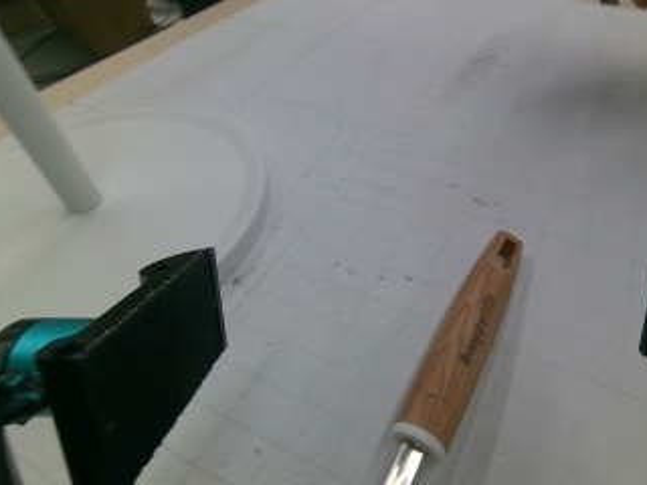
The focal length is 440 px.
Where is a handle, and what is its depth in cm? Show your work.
Position in the image: (466, 338)
Edges: (428, 351), (482, 374)
Size in the image = √((482 - 428)² + (374 - 351)²) = 59 px
Physical size ≈ 2.4 cm
Depth = focal length × physical size / size in the image = 440 × 2.4 / 59 = 17.9 cm
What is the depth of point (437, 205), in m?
0.27
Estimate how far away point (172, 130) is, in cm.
30.8
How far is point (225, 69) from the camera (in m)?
0.40
